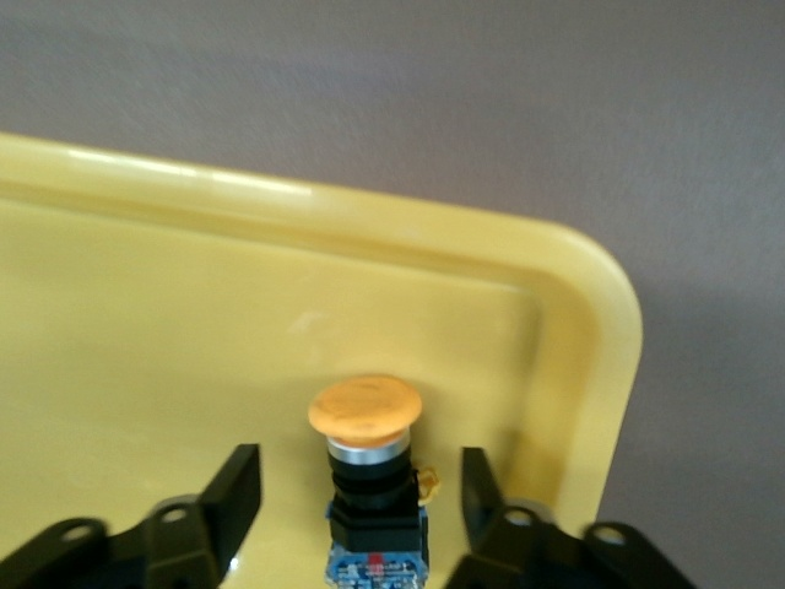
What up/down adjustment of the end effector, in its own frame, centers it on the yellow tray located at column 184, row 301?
Up 5.5 centimetres.
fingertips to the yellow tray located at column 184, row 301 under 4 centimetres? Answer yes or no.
No.
